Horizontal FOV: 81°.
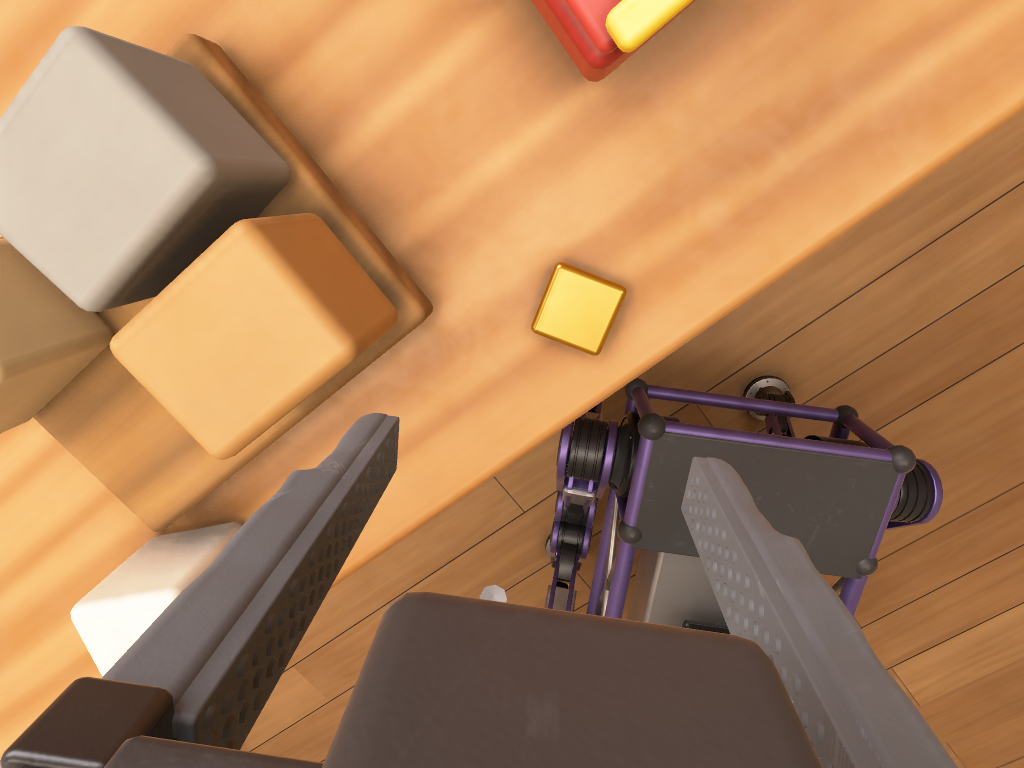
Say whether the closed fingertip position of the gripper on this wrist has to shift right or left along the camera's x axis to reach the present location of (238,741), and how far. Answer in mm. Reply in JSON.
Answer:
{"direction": "left", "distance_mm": 47}

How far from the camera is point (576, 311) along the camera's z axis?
37.3 centimetres

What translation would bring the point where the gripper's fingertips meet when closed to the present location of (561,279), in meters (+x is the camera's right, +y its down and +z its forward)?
(0.022, -0.087, 0.200)

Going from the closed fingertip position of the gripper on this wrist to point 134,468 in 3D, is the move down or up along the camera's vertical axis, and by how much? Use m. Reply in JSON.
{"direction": "down", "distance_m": 0.035}

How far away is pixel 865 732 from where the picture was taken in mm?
79

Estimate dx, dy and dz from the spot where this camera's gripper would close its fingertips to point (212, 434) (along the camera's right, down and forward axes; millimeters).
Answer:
(-155, 3, 124)

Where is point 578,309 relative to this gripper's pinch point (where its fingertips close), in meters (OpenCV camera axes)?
(0.033, -0.069, 0.205)

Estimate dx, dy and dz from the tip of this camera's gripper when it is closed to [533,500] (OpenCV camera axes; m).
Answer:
(0.040, 0.238, 1.162)

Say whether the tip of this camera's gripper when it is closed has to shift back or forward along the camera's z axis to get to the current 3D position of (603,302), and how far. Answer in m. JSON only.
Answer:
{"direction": "forward", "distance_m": 0.203}

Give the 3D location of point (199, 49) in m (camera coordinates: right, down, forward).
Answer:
(-0.169, -0.181, 0.321)

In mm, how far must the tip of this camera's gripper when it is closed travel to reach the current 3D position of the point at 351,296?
179

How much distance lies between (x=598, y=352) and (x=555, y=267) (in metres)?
0.06

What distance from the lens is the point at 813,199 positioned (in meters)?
0.35

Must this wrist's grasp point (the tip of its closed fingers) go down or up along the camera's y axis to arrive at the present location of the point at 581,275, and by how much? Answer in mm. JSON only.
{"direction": "up", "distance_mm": 89}

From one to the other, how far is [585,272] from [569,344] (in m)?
0.05

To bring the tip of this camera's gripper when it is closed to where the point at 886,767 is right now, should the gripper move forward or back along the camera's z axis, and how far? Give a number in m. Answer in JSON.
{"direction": "back", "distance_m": 0.092}

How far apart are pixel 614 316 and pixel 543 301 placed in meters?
0.04

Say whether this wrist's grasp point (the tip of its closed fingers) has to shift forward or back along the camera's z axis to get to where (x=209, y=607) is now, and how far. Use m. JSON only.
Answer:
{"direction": "back", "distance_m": 0.080}

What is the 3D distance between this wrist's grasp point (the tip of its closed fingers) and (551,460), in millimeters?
1141

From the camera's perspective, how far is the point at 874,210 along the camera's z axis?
0.36 metres
